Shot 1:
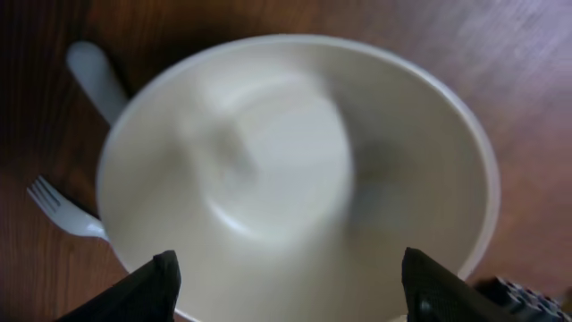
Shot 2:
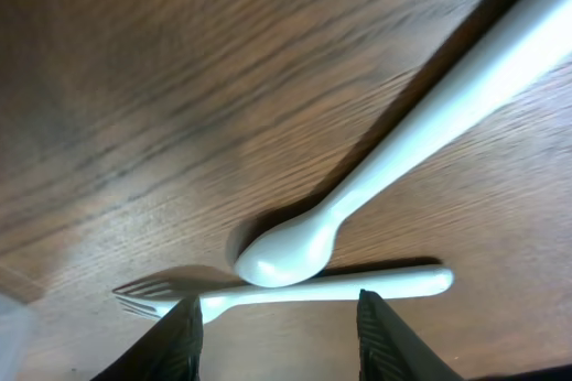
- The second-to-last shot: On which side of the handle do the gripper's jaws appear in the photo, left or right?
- Right
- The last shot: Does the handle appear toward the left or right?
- Right
